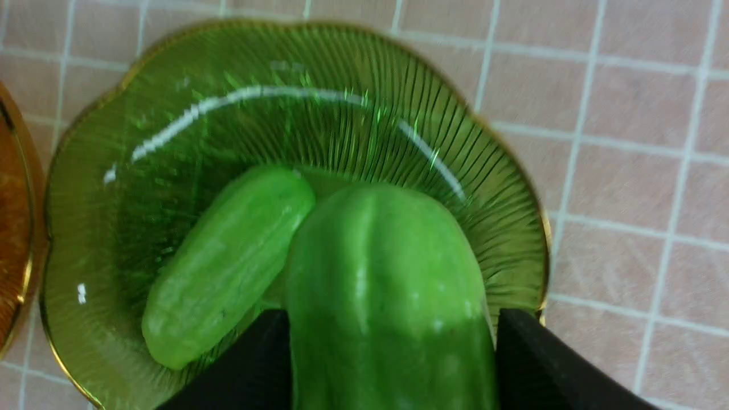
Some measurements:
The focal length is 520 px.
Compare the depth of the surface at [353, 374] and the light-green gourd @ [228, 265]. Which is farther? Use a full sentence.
Of the surface at [353, 374] and the light-green gourd @ [228, 265], the more distant from the viewpoint is the light-green gourd @ [228, 265].
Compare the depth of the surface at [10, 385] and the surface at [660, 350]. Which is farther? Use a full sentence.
Of the surface at [10, 385] and the surface at [660, 350], the more distant from the viewpoint is the surface at [10, 385].
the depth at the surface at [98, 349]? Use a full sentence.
From the viewpoint of this photo, the surface at [98, 349] is 283 millimetres away.
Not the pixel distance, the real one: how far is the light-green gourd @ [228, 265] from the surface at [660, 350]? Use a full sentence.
The surface at [660, 350] lies at a distance from the light-green gourd @ [228, 265] of about 217 millimetres.
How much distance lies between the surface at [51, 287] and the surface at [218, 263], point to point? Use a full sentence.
The direct distance between the surface at [51, 287] and the surface at [218, 263] works out to 102 millimetres.
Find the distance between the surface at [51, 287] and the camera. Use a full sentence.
As far as I can tell, the surface at [51, 287] is 278 millimetres from the camera.
